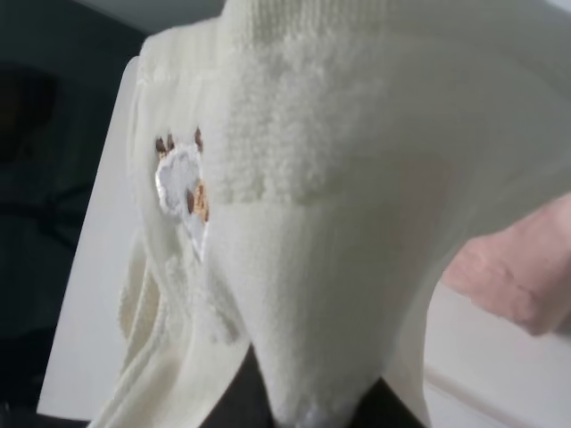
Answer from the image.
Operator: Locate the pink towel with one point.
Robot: x=517, y=277
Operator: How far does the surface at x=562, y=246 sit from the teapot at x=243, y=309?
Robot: I can't tell, because I don't see any teapot.
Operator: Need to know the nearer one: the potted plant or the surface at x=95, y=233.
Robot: I don't see a potted plant.
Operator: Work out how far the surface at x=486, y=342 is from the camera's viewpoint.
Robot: Its depth is about 30 cm.
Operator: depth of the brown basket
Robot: I don't see the brown basket anywhere in the frame.
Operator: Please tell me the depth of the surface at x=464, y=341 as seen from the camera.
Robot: It's about 31 cm away.
